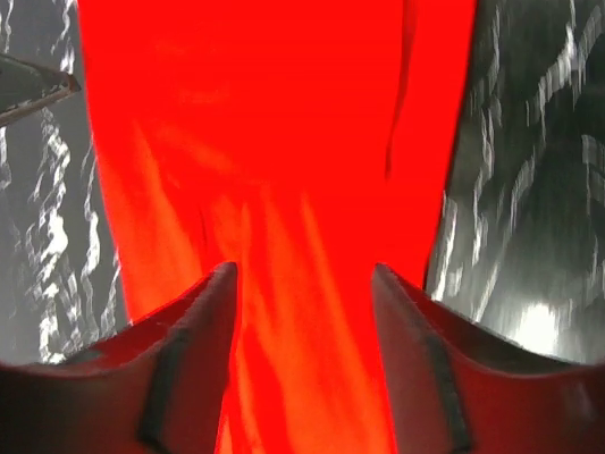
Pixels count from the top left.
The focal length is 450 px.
How far do the fingertips need to slide left or right to match up with the red cloth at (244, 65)?
left by 3 centimetres
How far to go forward till I'm level with the red cloth?
14 centimetres
